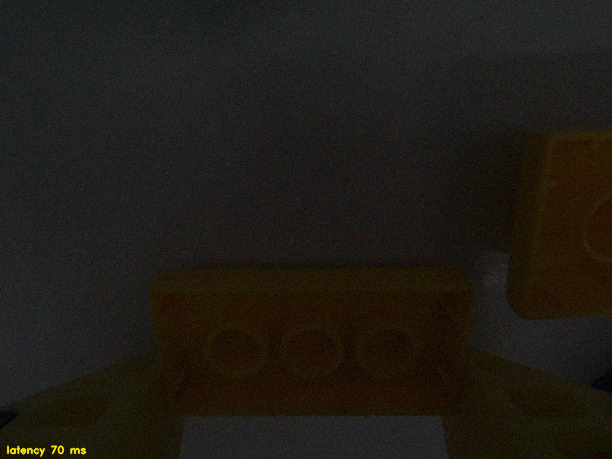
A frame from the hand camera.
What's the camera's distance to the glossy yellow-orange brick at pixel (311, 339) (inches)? 3.2 in.
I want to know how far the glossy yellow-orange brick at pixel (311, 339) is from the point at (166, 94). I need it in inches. 2.3 in.
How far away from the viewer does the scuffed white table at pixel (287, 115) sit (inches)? 3.0 in.
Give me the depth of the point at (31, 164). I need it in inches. 3.1 in.
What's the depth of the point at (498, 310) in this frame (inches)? 3.5 in.
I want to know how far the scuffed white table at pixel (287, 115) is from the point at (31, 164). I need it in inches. 2.2 in.
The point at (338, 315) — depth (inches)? 3.1 in.
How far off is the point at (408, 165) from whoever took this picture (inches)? 3.1 in.
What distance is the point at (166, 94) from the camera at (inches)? 2.9 in.
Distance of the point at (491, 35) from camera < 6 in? Yes.
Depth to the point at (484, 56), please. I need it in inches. 2.8 in.
